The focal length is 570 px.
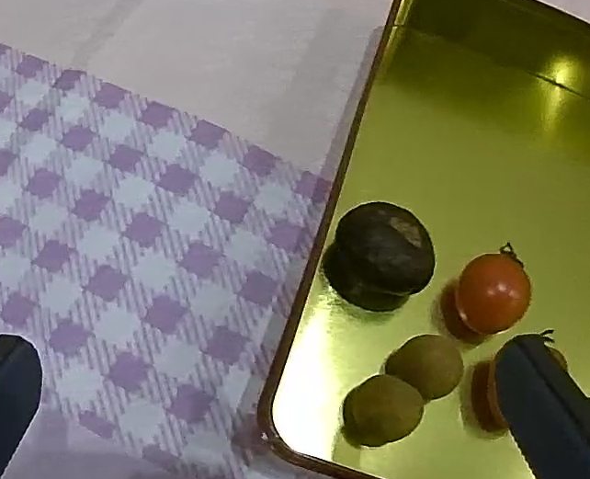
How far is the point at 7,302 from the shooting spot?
0.655 feet

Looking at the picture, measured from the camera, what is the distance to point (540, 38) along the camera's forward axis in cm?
26.7

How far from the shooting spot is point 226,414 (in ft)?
0.65

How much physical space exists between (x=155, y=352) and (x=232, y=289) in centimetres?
3.8

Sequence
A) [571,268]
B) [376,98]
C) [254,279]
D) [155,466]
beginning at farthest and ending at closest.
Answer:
[376,98], [571,268], [254,279], [155,466]

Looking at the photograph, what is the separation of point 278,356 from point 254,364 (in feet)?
0.15

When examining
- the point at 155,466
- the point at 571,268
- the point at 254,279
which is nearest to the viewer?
the point at 155,466

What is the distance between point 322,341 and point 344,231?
4.2 centimetres

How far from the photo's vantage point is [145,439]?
7.43 inches

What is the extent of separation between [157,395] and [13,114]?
5.67 inches

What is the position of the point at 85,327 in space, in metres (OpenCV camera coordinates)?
(-0.077, 0.034, 0.200)

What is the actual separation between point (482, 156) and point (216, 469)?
0.18m

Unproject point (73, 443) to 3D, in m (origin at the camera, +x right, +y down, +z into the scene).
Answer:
(-0.077, 0.075, 0.183)

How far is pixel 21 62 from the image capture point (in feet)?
0.81

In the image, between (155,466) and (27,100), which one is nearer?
(155,466)

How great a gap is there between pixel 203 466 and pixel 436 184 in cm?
15.3

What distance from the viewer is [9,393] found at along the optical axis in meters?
0.09

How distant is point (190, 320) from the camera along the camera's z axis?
0.686 feet

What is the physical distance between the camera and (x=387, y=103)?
26.3 centimetres

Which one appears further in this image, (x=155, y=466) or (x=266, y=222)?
(x=266, y=222)

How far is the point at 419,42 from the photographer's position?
28.4cm

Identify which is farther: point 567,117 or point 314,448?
point 567,117

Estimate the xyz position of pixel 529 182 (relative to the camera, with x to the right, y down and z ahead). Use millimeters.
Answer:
(114, -25, 258)
